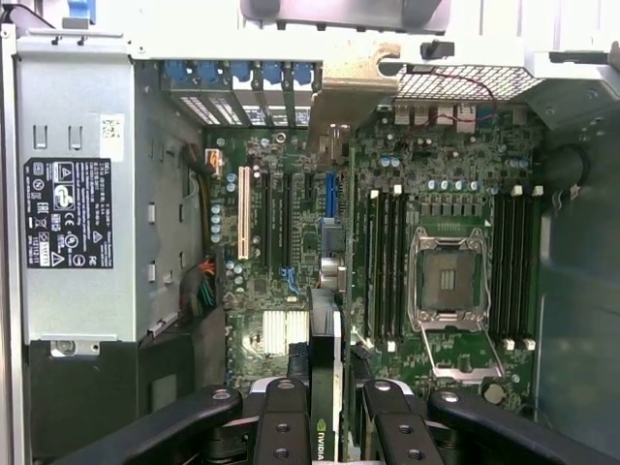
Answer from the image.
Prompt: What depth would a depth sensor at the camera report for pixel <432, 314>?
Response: about 0.373m

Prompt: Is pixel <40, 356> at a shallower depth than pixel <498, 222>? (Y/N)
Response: Y

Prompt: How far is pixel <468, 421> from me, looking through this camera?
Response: about 0.090m

